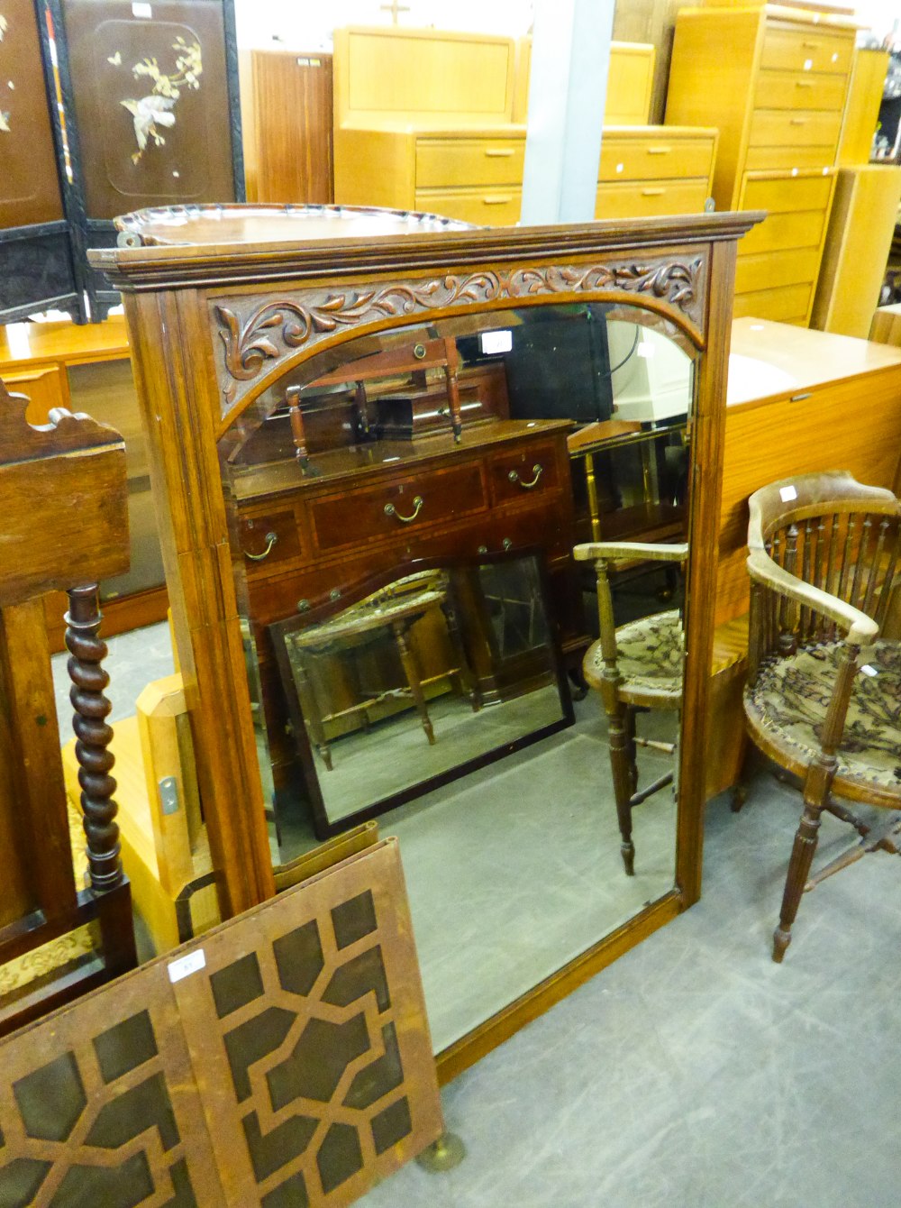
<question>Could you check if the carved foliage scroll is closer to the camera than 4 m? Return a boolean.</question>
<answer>True</answer>
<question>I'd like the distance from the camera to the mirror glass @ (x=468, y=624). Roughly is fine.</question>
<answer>2.3 m</answer>
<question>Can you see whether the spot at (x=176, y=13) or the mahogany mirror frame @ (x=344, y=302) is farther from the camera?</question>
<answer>The spot at (x=176, y=13)</answer>
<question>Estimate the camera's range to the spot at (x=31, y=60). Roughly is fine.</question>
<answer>3.0 m</answer>
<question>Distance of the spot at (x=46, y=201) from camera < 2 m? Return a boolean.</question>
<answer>False</answer>
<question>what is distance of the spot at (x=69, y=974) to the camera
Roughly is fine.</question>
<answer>1.9 m</answer>
